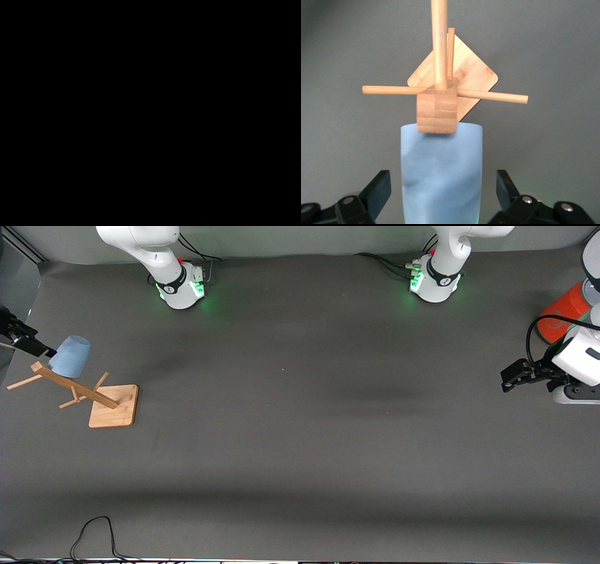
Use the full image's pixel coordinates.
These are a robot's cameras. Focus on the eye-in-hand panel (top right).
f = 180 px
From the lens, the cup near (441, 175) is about 0.132 metres away.
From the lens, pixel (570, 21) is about 0.406 metres away.
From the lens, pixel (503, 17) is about 0.407 metres away.
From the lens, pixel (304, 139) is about 0.481 metres away.
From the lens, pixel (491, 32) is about 0.414 metres away.
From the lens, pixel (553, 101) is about 0.447 metres away.
